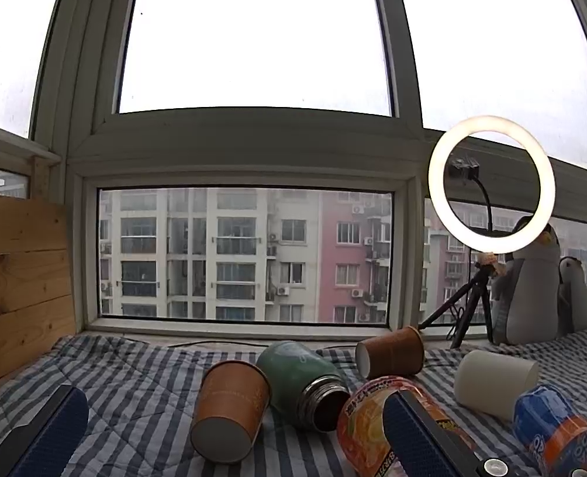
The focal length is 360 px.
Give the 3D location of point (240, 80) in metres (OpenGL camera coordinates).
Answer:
(-0.100, 0.335, -0.706)

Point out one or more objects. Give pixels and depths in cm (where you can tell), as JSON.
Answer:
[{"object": "blue-and-orange printed cup", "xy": [562, 431]}, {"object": "white cup", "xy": [495, 384], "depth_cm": 34.4}, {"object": "brown paper cup", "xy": [232, 419], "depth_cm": 25.7}, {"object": "green flask", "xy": [302, 384], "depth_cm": 33.1}, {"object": "orange-labelled clear bottle", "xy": [375, 439]}]

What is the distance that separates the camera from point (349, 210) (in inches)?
29.92

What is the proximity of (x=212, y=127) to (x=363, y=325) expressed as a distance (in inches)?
20.47

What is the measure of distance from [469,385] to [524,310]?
0.411 metres

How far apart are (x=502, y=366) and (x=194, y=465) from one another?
34.7 cm

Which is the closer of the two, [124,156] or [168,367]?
[168,367]

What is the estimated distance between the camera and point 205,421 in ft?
0.842

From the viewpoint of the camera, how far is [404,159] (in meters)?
0.706

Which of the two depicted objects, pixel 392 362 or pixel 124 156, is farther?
pixel 124 156

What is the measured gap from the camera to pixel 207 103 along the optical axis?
2.294ft

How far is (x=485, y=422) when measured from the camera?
0.335 metres

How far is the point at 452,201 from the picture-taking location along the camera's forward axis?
712 mm

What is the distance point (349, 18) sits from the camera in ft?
2.391

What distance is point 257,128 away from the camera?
2.238ft

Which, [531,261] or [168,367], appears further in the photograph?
[531,261]

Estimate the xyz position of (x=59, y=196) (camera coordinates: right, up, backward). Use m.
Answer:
(-0.472, 0.101, -0.626)

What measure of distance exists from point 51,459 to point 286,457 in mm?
263
